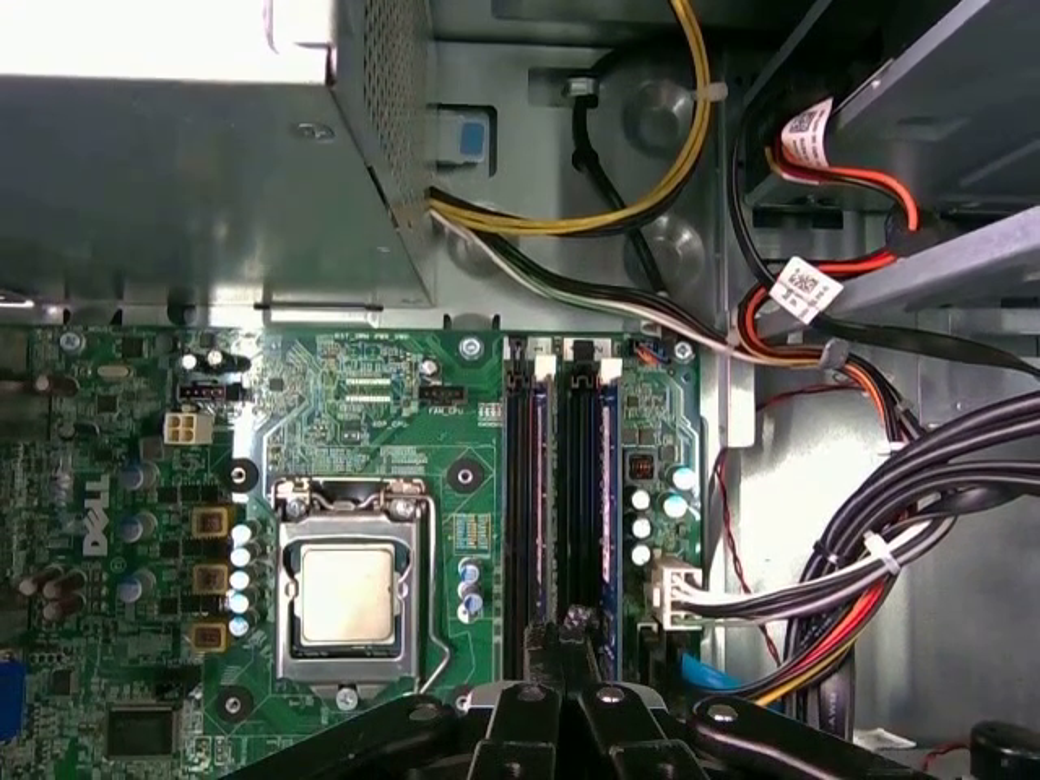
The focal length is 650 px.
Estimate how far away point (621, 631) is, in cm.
21.4
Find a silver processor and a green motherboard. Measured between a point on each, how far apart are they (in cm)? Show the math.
Silver processor: pixel (345, 597), depth: about 20.8 cm
Green motherboard: pixel (376, 408), depth: about 21.8 cm
Offset in the image plane: about 6.2 cm
Depth offset = 21.8 - 20.8 = 1.0 cm
Total distance = sqrt(offset in the image plane^2 + depth offset^2) = sqrt(6.2^2 + 1.0^2) = 6.3 cm
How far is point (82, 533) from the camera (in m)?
0.211
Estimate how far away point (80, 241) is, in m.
0.146
